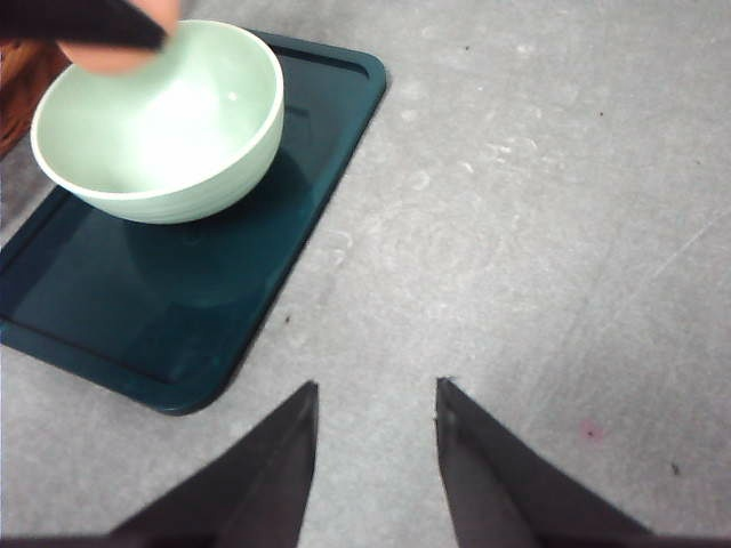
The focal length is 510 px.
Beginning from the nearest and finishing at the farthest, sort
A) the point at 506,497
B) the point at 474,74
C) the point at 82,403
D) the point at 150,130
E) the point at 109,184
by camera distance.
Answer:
1. the point at 506,497
2. the point at 82,403
3. the point at 109,184
4. the point at 150,130
5. the point at 474,74

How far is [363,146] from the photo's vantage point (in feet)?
1.087

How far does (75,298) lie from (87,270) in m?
0.018

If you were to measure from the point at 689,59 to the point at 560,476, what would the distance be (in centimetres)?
37.4

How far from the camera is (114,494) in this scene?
236 mm

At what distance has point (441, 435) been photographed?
0.111 m

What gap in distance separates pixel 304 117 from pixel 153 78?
0.093 m

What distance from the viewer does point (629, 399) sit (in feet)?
0.800

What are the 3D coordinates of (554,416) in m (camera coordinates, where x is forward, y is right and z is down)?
(0.242, 0.084, 0.067)

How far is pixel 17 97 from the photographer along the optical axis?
0.327 metres

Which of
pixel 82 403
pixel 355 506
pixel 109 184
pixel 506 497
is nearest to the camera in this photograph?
pixel 506 497

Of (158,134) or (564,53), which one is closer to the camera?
(158,134)

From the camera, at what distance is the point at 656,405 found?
0.792 ft

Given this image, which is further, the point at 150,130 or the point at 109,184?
the point at 150,130

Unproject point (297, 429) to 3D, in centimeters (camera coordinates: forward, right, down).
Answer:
(9.8, -1.5, 3.0)

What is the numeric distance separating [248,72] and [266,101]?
0.087ft

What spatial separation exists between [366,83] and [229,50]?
0.093 m

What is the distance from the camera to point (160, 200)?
245 millimetres

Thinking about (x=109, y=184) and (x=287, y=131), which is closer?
(x=109, y=184)

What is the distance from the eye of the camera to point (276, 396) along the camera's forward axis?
0.254 metres

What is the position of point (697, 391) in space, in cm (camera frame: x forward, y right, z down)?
(24.4, 15.1, 5.6)

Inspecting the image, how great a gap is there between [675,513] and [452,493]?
169 mm

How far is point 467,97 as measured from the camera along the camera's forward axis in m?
0.347
